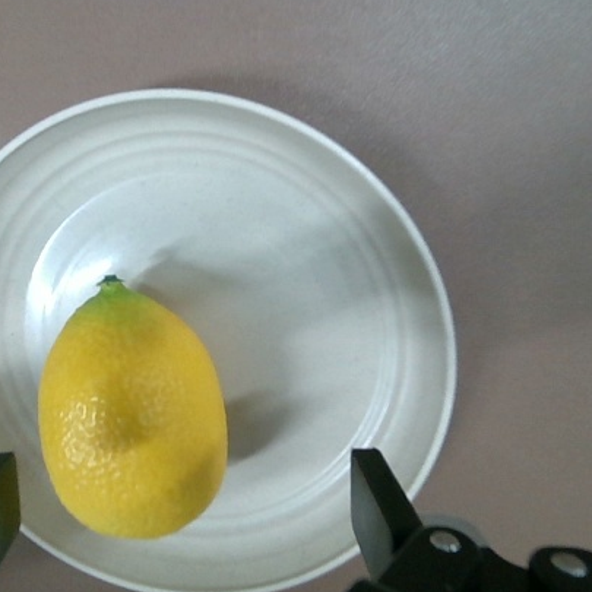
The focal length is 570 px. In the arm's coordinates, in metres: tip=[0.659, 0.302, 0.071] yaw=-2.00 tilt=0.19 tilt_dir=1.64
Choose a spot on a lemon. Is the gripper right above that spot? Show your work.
Lemon: pixel (129, 396)
Going straight down, the gripper lands at: (200, 421)
Offset right in the image ≈ -0.020 m
Offset up in the image ≈ 0.014 m
Image right, in the arm's axes = (cos(yaw), sin(yaw)) = (cos(-2.00), sin(-2.00)) = (-0.416, -0.909)
Image up, in the arm's axes = (-sin(yaw), cos(yaw)) = (0.909, -0.416)
Move = offset right * image right + offset up * image up = -0.020 * (-0.416, -0.909) + 0.014 * (0.909, -0.416) = (0.021, 0.012) m
Target = tip + move = (0.659, 0.302) + (0.021, 0.012) = (0.680, 0.314) m
Length of the move = sqrt(0.021^2 + 0.012^2) = 0.024 m
Lined up (within 0.02 m)? 0.024 >= 0.02, so no
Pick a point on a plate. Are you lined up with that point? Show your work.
Plate: pixel (227, 209)
Going straight down, the gripper lands at: (200, 421)
Offset right in the image ≈ 0.003 m
Offset up in the image ≈ 0.064 m
Image right, in the arm's axes = (cos(yaw), sin(yaw)) = (cos(-2.00), sin(-2.00)) = (-0.416, -0.909)
Image up, in the arm's axes = (-sin(yaw), cos(yaw)) = (0.909, -0.416)
Move = offset right * image right + offset up * image up = 0.003 * (-0.416, -0.909) + 0.064 * (0.909, -0.416) = (0.057, -0.029) m
Target = tip + move = (0.659, 0.302) + (0.057, -0.029) = (0.716, 0.273) m
Length of the move = sqrt(0.057^2 + (-0.029)^2) = 0.064 m
Lined up (within 0.02 m)? 0.064 >= 0.02, so no
